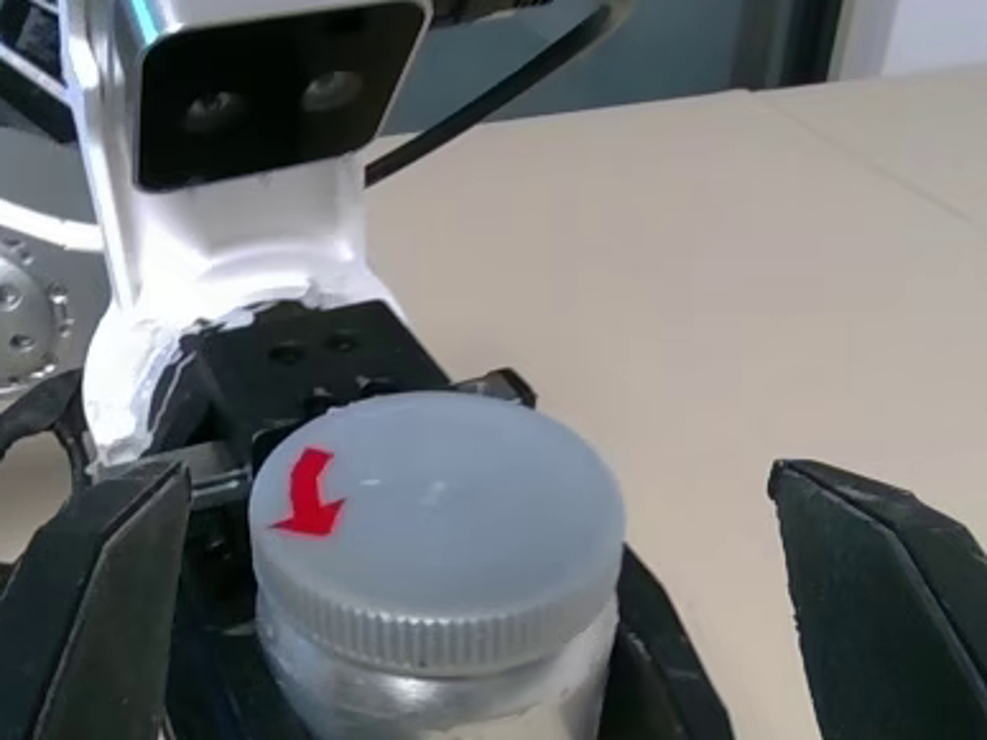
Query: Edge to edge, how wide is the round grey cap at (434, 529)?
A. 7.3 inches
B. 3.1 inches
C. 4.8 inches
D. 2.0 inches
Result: D.
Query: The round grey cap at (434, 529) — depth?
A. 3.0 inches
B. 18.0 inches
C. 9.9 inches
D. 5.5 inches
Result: D.
